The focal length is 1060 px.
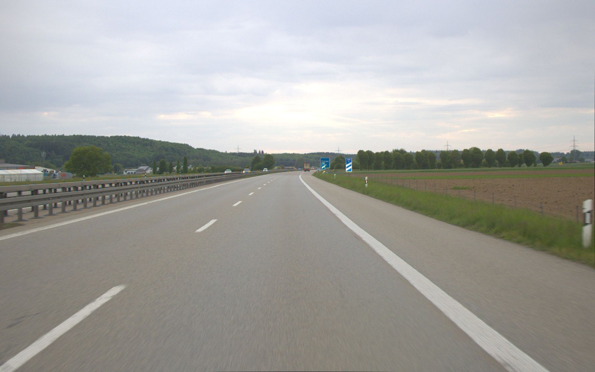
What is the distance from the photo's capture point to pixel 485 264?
56.2 feet

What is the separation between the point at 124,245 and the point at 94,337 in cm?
1098

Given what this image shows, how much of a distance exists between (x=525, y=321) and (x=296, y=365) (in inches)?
132

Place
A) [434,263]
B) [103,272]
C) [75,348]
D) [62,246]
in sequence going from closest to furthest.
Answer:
[75,348] → [103,272] → [434,263] → [62,246]

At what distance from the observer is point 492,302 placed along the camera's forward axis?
1222 centimetres

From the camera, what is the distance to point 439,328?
1018 cm

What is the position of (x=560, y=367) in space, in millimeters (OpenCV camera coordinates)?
(2048, 1419, 8211)

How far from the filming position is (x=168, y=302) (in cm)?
1210

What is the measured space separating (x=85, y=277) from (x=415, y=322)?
18.5 feet

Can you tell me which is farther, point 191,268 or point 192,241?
point 192,241

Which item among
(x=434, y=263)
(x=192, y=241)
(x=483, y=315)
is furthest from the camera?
(x=192, y=241)

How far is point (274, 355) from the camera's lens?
8707 millimetres

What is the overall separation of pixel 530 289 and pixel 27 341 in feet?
22.5

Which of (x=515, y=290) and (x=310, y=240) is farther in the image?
(x=310, y=240)

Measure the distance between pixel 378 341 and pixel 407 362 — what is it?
41.9 inches

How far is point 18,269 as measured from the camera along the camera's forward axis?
51.5ft

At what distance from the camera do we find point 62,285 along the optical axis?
13.5 m

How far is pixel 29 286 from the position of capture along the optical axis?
13489 mm

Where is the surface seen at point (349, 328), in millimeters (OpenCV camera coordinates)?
(516, 1393, 10195)

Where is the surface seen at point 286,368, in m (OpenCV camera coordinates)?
(-0.07, 1.42, 8.14)

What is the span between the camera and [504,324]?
10.5 metres

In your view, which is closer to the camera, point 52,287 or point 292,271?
point 52,287

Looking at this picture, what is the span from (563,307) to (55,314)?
5.53 metres
